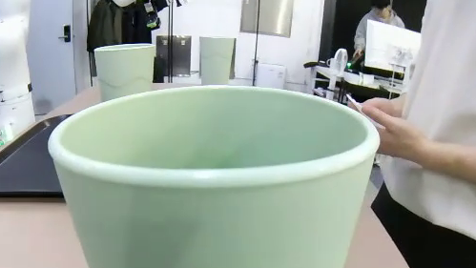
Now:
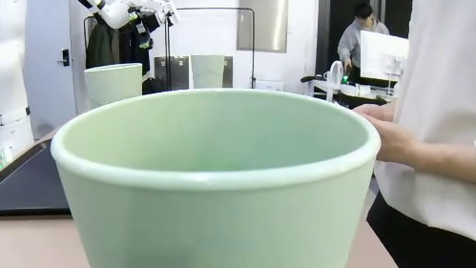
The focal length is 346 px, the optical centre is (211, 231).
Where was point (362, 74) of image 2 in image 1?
[367, 64]
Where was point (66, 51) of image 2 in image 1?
[67, 26]
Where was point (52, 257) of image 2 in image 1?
[58, 244]
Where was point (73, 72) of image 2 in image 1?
[74, 49]
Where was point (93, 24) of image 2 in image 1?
[95, 0]
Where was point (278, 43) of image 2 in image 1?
[281, 27]
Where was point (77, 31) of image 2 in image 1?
[80, 7]
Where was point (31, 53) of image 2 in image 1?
[32, 29]
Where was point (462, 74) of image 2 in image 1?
out of view
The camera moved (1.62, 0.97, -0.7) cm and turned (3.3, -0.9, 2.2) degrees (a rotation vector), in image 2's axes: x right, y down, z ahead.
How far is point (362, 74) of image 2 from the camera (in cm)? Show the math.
Same point in image 1: (367, 64)
Lens distortion: too large to triangulate
Depth by eye ≈ 251.5 cm
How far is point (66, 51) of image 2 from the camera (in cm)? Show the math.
Same point in image 1: (67, 26)
Lens distortion: too large to triangulate
Depth by eye ≈ 343.6 cm
